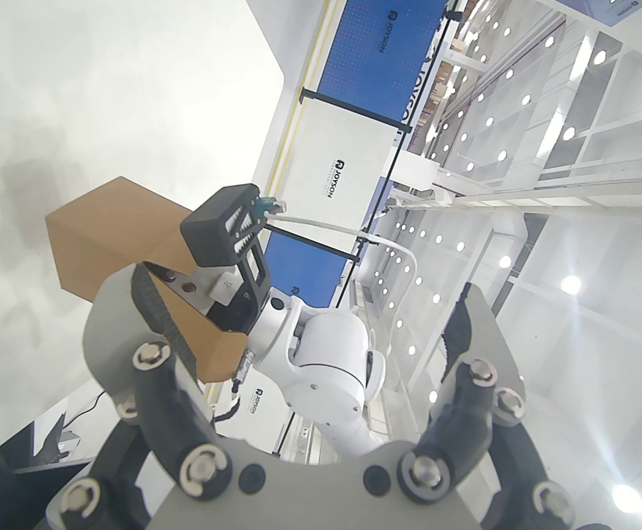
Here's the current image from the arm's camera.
greater camera distance (the point at <362, 381>, the carton at <108, 238>):
the point at <362, 381>
range to the point at <489, 190>:
18.0 feet
the point at <477, 245> depth value:
19.8 feet
the point at <513, 329>/the point at <301, 170> closer to camera:
the point at <301, 170>
line length the carton at <108, 238> to the point at <362, 381>:
0.8 feet
the point at <50, 352> z-depth:
1.0 feet
the point at <477, 245> → the point at <489, 190> length:
3.8 feet
